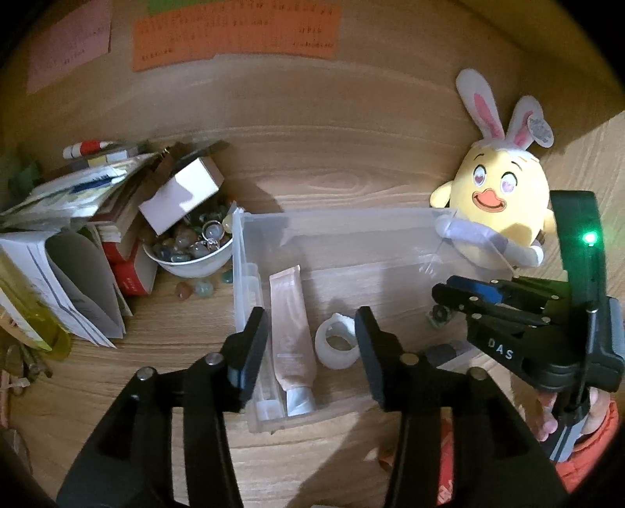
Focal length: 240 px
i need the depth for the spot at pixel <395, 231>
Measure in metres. 0.253 metres
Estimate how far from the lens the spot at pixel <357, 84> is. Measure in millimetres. 212 millimetres
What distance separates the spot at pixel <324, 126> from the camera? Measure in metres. 0.240 metres
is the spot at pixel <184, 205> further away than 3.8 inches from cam yep
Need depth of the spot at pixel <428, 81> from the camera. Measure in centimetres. 21.5 centimetres
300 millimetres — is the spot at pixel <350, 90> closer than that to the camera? yep
